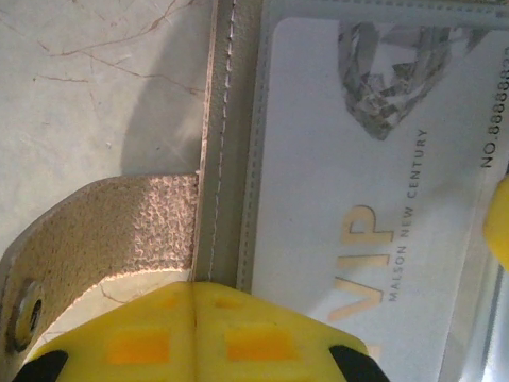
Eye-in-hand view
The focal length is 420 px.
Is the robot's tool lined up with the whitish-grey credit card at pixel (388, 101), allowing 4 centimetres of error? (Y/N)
N.
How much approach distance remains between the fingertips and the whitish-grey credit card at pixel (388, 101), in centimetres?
0.6
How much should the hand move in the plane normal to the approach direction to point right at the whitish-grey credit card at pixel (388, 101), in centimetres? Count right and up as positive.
3.6, 4.5
